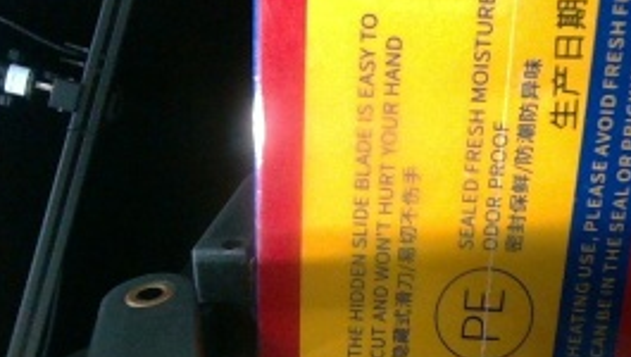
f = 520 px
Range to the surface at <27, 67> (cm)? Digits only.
83.0
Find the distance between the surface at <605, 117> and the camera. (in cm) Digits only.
5.9
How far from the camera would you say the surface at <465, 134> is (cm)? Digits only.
6.2
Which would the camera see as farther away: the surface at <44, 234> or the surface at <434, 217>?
surface at <44, 234>
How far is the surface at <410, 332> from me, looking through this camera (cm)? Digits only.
7.1
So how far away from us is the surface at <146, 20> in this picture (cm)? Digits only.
84.4
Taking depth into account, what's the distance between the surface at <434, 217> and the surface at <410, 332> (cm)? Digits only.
1.7
